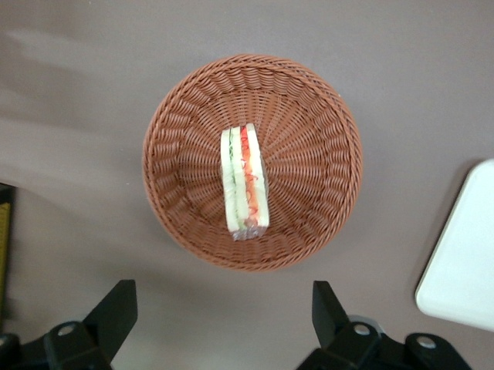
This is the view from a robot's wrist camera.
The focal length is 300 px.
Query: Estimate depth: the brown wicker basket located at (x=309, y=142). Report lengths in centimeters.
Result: 42.9
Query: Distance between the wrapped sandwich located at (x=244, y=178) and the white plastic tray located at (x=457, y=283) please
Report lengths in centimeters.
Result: 40.4
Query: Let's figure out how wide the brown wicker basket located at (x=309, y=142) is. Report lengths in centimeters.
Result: 29.0
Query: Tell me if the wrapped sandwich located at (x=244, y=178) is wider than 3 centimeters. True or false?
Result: true
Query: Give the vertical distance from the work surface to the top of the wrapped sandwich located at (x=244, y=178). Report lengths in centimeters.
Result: 12.7
